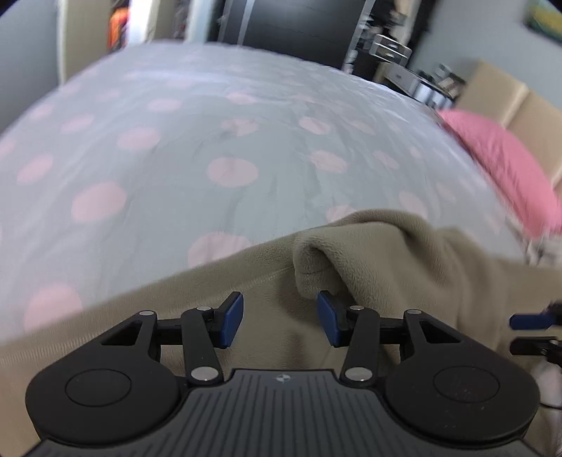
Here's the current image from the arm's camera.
Is point (455, 166) further away from the camera than point (387, 92)? Yes or no? no
does point (286, 98) exceed 38cm in distance from the camera
Yes or no? yes
How far is point (226, 68) from where the picture was taken? 69.3cm
Depth to point (171, 289), please. 19.9cm
Has point (345, 65) got more than 310cm of space between it and the camera? Yes or no? no
camera to point (95, 314) distance pls 16.2cm
